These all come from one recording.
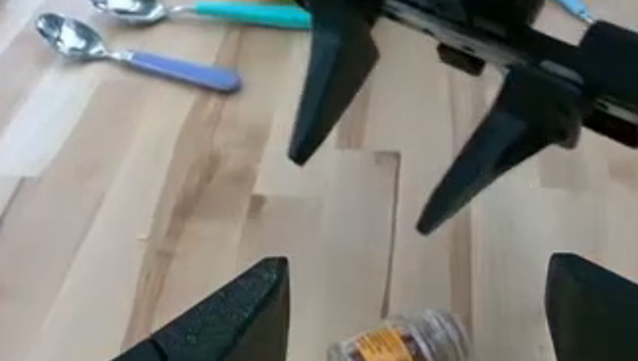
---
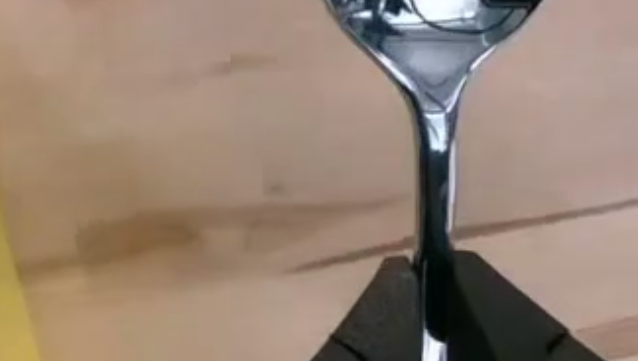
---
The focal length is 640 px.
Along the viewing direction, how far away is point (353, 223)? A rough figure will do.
169 millimeters

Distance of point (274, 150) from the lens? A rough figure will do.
165 millimeters

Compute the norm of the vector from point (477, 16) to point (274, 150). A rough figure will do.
83 millimeters

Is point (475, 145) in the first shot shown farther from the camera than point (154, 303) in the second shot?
Yes

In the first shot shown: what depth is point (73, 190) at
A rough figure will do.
399 millimeters

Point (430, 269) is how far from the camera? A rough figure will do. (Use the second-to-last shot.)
348 millimeters

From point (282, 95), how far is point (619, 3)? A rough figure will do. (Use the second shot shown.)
91 millimeters

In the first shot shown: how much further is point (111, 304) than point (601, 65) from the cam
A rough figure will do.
126 millimeters

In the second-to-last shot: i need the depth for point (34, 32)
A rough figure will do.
512 millimeters

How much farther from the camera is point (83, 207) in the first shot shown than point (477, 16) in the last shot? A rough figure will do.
297 millimeters

